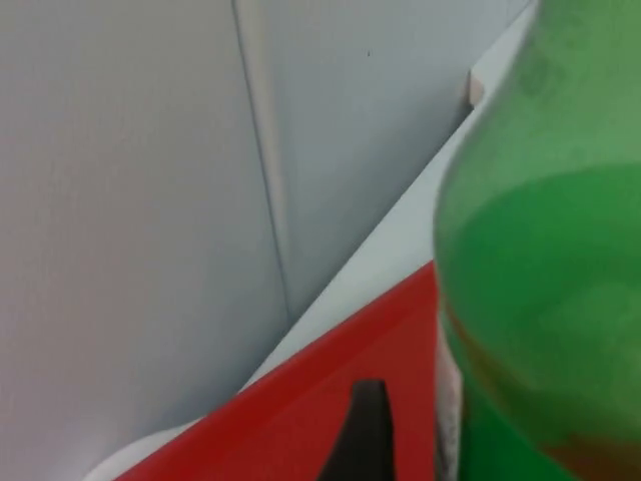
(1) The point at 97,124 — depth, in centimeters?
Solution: 19.4 cm
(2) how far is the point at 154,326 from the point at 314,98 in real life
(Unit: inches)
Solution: 5.5 in
